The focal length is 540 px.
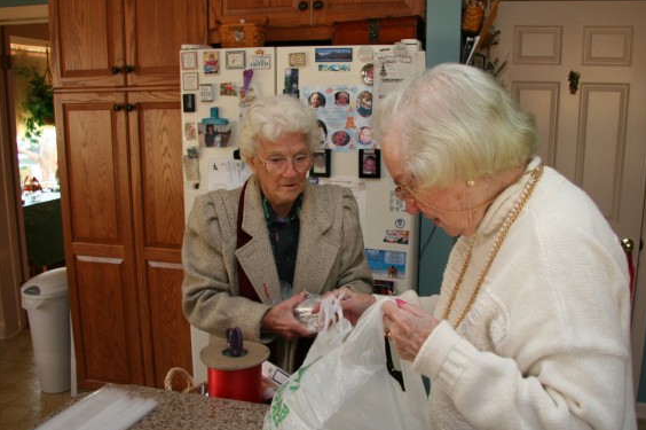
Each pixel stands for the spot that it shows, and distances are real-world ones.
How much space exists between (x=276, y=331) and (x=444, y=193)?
708mm

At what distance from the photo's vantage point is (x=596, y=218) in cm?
81

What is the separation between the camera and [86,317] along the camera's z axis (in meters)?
2.99

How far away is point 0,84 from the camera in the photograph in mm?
3754

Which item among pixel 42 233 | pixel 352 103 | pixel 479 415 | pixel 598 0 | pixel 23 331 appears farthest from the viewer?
pixel 42 233

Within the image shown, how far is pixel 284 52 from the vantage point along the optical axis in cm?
224

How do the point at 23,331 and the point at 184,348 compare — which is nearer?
the point at 184,348

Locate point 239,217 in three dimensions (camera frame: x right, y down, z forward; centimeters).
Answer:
(-24, 1, 155)

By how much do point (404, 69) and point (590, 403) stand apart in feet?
5.31

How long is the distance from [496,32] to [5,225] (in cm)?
348

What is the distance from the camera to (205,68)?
2.36m

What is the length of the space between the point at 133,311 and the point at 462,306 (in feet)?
7.59

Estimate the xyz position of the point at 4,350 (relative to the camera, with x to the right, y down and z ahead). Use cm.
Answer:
(-219, 93, 377)

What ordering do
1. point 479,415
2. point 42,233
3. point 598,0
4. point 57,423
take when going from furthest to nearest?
point 42,233 → point 598,0 → point 57,423 → point 479,415

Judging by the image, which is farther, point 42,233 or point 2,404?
point 42,233

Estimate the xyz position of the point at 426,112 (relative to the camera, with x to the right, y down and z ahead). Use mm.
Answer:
(169, -166, 867)

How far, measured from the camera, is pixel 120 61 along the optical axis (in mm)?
2741

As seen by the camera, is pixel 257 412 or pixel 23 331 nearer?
pixel 257 412

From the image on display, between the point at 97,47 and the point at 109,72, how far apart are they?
0.47 feet

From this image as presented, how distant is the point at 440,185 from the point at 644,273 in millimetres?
2404

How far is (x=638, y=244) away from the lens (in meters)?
2.74

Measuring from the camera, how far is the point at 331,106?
2.20 meters

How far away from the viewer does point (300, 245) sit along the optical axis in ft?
5.09
